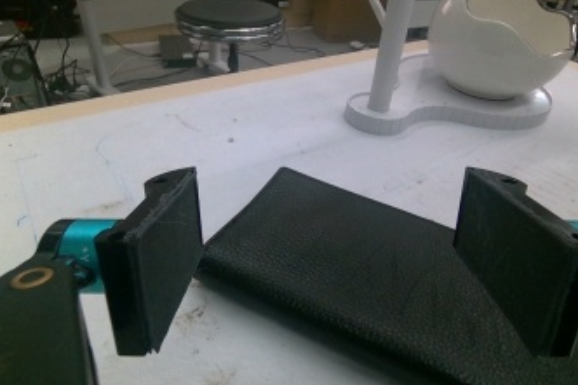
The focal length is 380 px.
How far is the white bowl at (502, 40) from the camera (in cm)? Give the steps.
Physical size ~ 12.2 cm
Edge pixels: (434, 19), (565, 63)
Size in pixels = sqrt((565 - 434)**2 + (63 - 19)**2) = 138 px
Depth = focal length * physical size / size in pixels = 380 * 12.2 / 138 = 33.6 cm
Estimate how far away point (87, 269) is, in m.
0.077
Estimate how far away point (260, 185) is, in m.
0.263
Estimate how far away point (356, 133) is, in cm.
33.1
